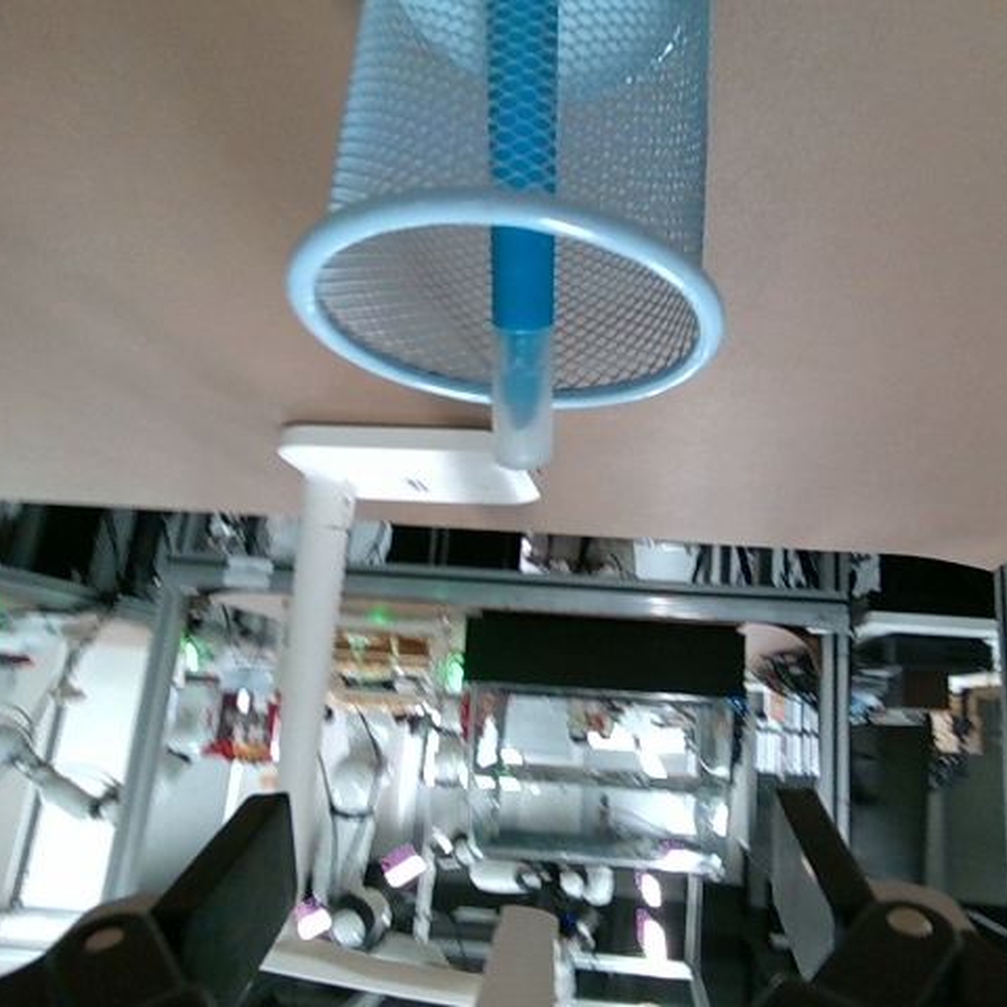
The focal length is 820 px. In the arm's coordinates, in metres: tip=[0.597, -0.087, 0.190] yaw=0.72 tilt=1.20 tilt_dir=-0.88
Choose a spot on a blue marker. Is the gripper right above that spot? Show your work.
Blue marker: pixel (525, 126)
Going straight down, the gripper lands at: (594, 32)
Gap right in the image ≈ -0.007 m
Gap up in the image ≈ 0.060 m (as if seen from straight overhead; perspective puts the point's pixel below the landing spot)
Image right, in the arm's axes = (cos(yaw), sin(yaw)) = (cos(0.72), sin(0.72)) = (0.752, 0.659)
Image up, in the arm's axes = (-sin(yaw), cos(yaw)) = (-0.659, 0.752)
Move = gap right × image right + gap up × image up = -0.007 × (0.752, 0.659) + 0.060 × (-0.659, 0.752) = (-0.045, 0.041) m
New position = tip + move = (0.597, -0.087) + (-0.045, 0.041) = (0.552, -0.046) m
Distance to move = √((-0.045)² + 0.041²) = 0.061 m
Lined up (within 0.02 m)? 0.061 ≥ 0.02, so no
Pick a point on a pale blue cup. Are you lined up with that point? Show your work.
Pale blue cup: pixel (403, 212)
Going straight down, the gripper lands at: (594, 32)
Gap right in the image ≈ -0.025 m
Gap up in the image ≈ 0.061 m (as if seen from straight overhead; perspective puts the point's pixel below the landing spot)
Image right, in the arm's axes = (cos(yaw), sin(yaw)) = (cos(0.72), sin(0.72)) = (0.752, 0.659)
Image up, in the arm's axes = (-sin(yaw), cos(yaw)) = (-0.659, 0.752)
Move = gap right × image right + gap up × image up = -0.025 × (0.752, 0.659) + 0.061 × (-0.659, 0.752) = (-0.059, 0.029) m
New position = tip + move = (0.597, -0.087) + (-0.059, 0.029) = (0.538, -0.058) m
Distance to move = √((-0.059)² + 0.029²) = 0.066 m
Lined up (within 0.02 m)? 0.066 ≥ 0.02, so no
